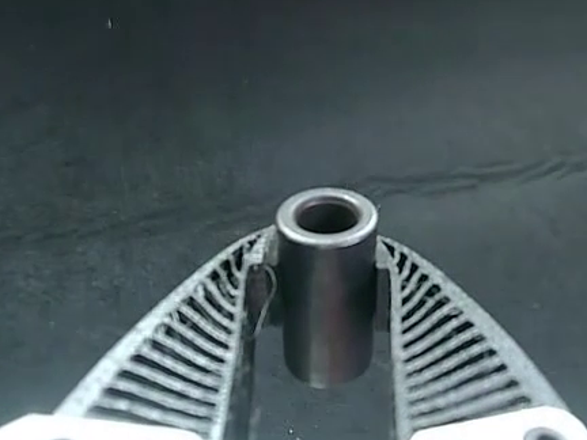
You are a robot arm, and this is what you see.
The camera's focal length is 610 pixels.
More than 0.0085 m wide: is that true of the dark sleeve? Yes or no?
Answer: Yes
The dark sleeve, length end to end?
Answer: It's 0.043 m long.
